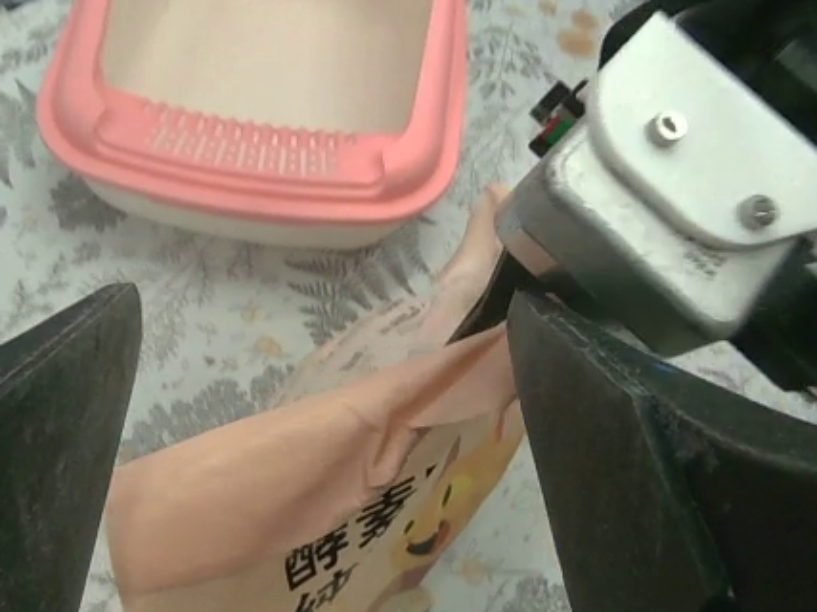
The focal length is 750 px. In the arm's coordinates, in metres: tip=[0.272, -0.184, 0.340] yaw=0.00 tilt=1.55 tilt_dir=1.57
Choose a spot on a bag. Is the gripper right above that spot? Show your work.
Bag: pixel (272, 536)
Going straight down, the gripper lands at: (305, 391)
Gap right in the picture ≈ -0.005 m
Gap up in the picture ≈ -0.027 m
Picture right, in the arm's axes = (cos(yaw), sin(yaw)) = (cos(0.00), sin(0.00)) = (1.000, 0.000)
Picture up, in the arm's axes = (-sin(yaw), cos(yaw)) = (0.000, 1.000)
Move = gap right × picture right + gap up × picture up = -0.005 × (1.000, 0.000) + (-0.027) × (0.000, 1.000) = (-0.005, -0.027) m
Goal = tip + move = (0.272, -0.184) + (-0.005, -0.027) = (0.267, -0.211) m
Length of the move = √((-0.005)² + (-0.027)²) = 0.027 m
Lined up (within 0.02 m)? 0.027 ≥ 0.02, so no
